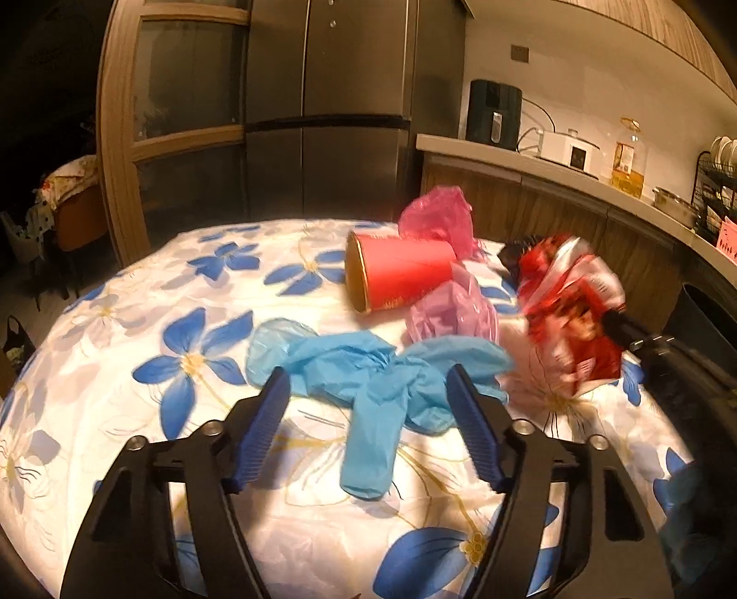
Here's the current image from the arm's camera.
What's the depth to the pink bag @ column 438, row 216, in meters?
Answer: It's 0.303 m away.
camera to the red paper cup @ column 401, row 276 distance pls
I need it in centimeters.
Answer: About 20.9 cm from the camera.
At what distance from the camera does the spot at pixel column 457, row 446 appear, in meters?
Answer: Its depth is about 0.138 m.
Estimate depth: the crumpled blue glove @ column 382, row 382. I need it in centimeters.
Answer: It's 15.2 cm away.
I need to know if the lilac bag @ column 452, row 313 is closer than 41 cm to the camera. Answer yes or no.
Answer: yes
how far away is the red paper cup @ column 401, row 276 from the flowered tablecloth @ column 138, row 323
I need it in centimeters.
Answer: Around 22.2 cm.
